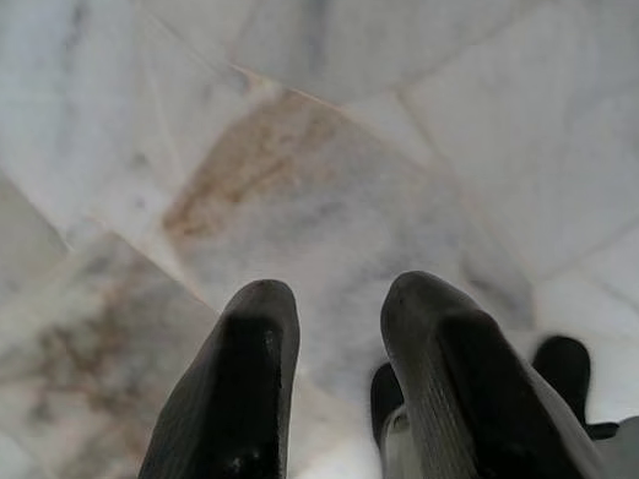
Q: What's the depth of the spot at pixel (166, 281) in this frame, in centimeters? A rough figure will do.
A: Somewhere near 69 centimeters.
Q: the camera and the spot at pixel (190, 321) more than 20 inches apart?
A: Yes
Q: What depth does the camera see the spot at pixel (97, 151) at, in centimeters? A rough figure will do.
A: About 73 centimeters from the camera.
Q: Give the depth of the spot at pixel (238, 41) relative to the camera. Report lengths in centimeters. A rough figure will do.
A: 73 centimeters or so.
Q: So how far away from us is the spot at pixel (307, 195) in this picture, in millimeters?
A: Somewhere near 688 millimeters.
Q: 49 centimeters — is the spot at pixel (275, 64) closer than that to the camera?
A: No
